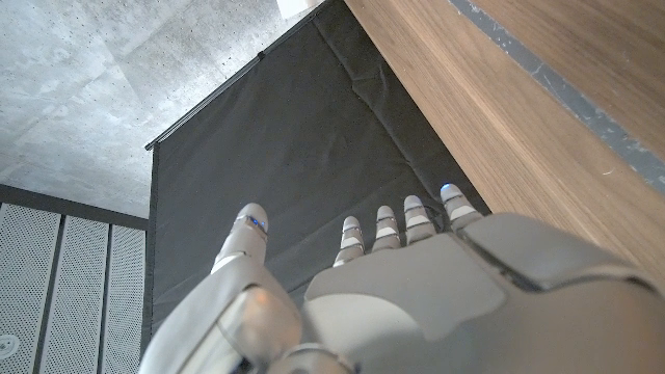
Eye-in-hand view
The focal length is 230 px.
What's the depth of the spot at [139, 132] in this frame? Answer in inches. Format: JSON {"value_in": 36}
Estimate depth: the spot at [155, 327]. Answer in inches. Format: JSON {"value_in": 22}
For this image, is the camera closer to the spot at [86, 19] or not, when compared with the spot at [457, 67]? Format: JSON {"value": false}
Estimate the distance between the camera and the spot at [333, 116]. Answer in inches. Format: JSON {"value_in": 23}
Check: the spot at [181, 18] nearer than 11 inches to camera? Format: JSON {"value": false}
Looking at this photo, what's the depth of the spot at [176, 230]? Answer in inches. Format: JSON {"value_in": 26}
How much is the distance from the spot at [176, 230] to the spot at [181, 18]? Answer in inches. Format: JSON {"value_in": 23}
